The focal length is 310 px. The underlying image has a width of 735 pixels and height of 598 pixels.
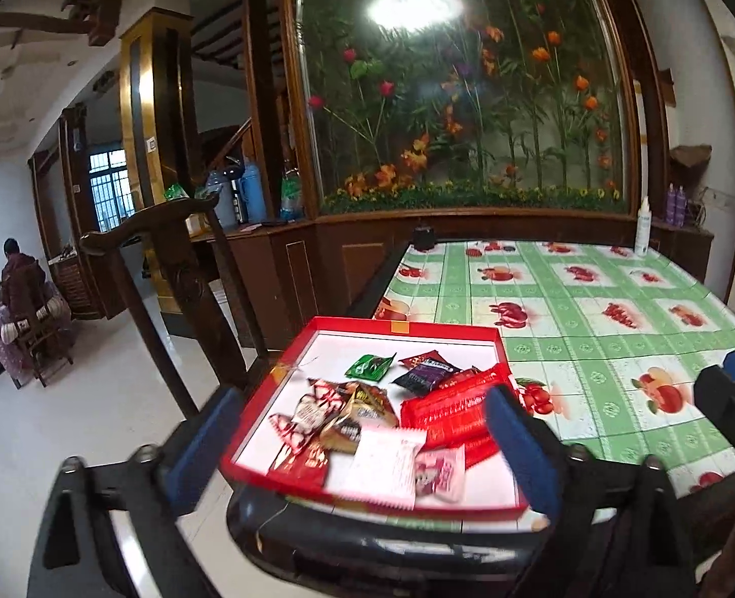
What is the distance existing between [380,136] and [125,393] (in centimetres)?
221.7

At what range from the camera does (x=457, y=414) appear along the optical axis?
9.90 inches

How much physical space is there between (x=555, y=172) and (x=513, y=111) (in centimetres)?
38.2

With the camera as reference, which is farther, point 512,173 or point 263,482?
point 512,173

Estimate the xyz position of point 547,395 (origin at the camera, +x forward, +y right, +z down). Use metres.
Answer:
(0.301, 0.206, 0.110)

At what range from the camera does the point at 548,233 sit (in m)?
1.352

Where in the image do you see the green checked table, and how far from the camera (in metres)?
(605,331), 0.383 metres

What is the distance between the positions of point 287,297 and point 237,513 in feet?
4.969

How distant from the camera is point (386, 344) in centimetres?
42.3

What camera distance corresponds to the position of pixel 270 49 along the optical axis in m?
1.376

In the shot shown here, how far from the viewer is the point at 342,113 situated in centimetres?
140.9

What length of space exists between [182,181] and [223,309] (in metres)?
0.965

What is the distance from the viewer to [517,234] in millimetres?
1399

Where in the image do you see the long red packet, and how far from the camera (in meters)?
(453, 412), 0.255 meters

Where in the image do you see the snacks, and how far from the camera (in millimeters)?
(377, 412), 261 millimeters

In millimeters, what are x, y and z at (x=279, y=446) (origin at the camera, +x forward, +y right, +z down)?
(257, -81, 136)

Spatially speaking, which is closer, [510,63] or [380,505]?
[380,505]

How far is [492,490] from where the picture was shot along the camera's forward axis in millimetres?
209

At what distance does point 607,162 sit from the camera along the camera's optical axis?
1193 mm

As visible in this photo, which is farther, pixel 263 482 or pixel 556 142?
pixel 556 142
